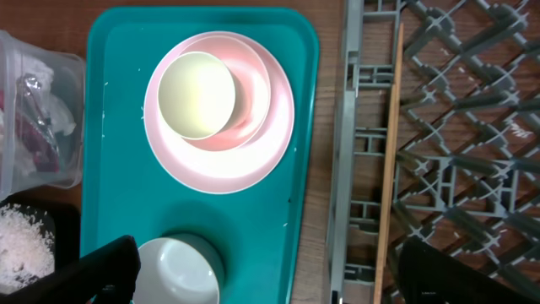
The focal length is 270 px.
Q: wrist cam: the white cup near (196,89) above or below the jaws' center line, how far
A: up 20 mm
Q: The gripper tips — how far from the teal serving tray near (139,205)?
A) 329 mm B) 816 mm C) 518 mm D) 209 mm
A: A
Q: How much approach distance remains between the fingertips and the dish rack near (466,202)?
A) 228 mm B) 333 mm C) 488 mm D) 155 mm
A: D
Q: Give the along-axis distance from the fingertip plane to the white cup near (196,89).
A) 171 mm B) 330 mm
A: A
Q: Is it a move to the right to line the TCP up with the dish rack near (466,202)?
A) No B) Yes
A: B
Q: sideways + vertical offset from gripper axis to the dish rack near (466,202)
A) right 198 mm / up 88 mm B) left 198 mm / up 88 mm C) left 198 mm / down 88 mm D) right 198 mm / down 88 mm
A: D
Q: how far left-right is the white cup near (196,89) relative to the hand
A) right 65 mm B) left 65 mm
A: B
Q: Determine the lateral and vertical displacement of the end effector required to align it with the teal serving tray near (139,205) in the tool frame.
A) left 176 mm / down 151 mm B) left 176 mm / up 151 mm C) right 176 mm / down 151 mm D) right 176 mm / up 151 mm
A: A
